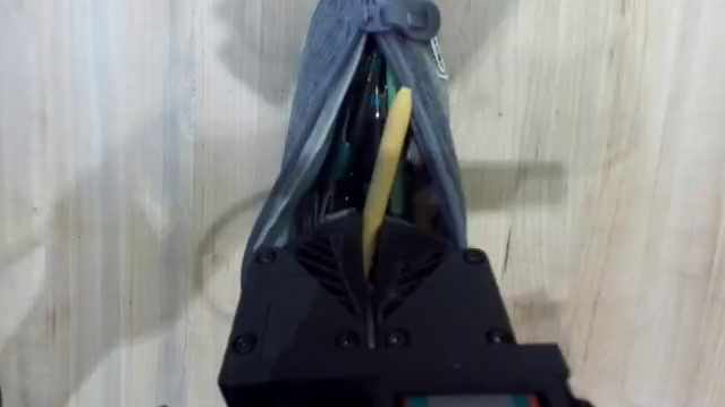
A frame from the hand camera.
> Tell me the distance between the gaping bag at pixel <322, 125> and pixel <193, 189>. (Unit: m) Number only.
0.138
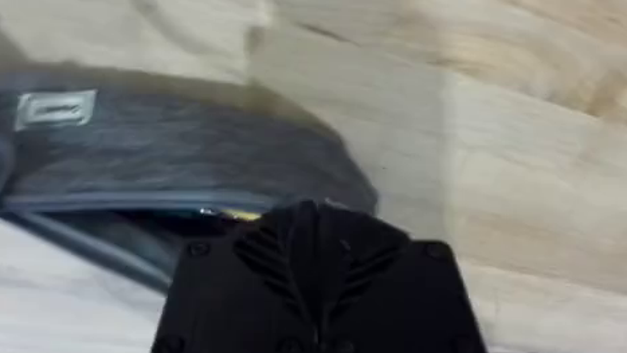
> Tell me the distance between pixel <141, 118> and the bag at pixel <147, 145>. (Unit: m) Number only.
0.021
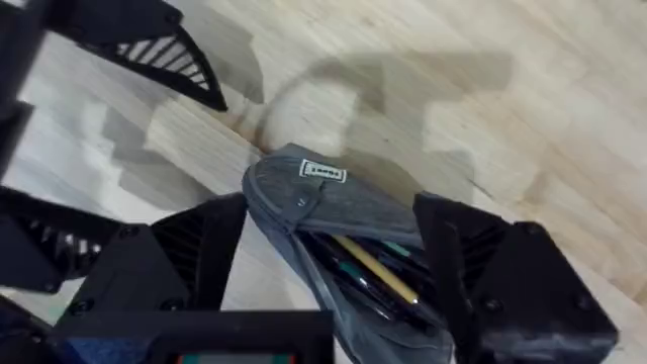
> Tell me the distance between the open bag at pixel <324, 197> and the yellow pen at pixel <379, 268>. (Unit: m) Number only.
0.085
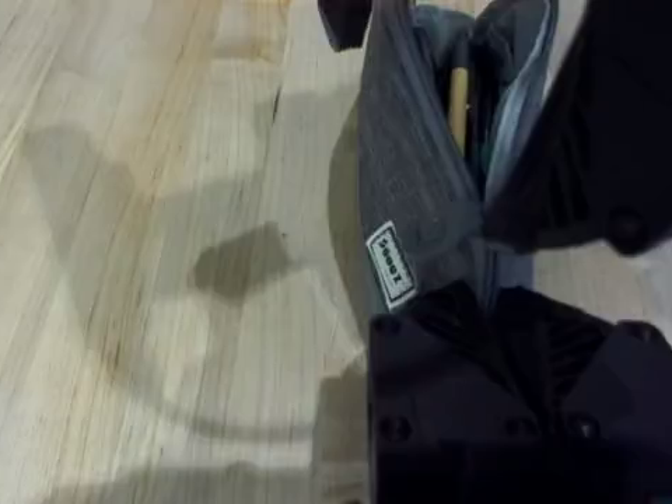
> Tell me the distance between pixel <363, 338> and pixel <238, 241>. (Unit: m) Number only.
0.084
